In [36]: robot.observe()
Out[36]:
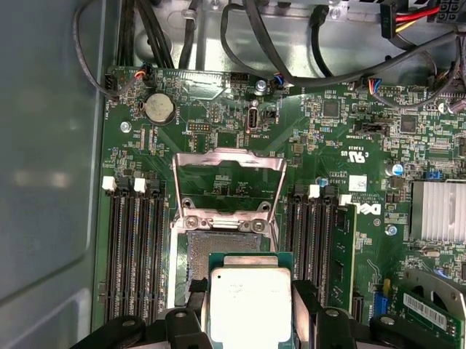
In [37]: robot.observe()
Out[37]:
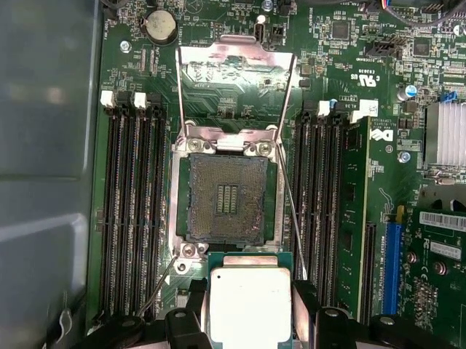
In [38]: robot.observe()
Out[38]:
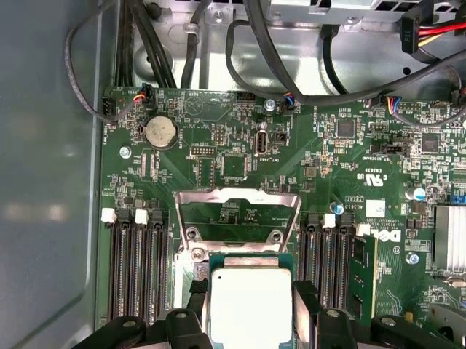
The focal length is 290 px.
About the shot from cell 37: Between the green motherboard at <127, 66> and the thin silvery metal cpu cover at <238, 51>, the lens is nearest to the thin silvery metal cpu cover.
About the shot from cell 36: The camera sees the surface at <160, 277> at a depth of two hundred two millimetres.
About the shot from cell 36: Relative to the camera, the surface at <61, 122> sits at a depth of one hundred fifty-seven millimetres.
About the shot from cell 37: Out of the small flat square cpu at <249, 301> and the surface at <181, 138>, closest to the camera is the small flat square cpu at <249, 301>.
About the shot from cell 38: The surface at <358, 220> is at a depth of one hundred ninety-one millimetres.
